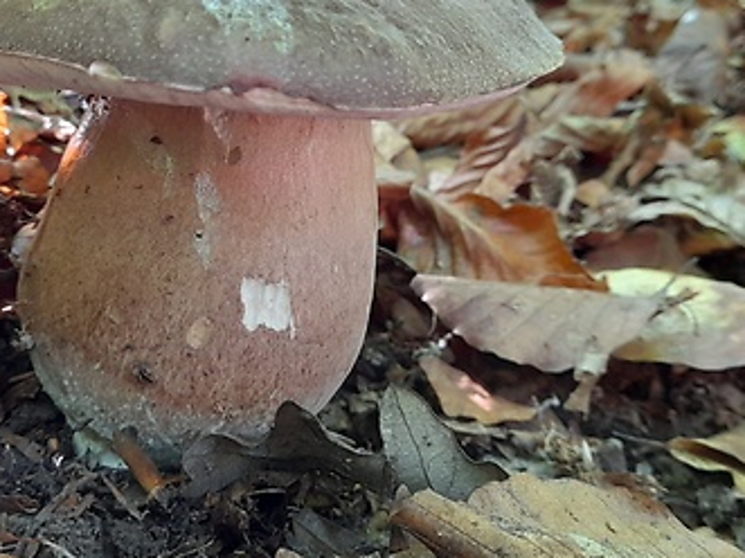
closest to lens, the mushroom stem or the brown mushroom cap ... The brown mushroom cap
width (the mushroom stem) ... 3 inches
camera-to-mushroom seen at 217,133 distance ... 11 inches
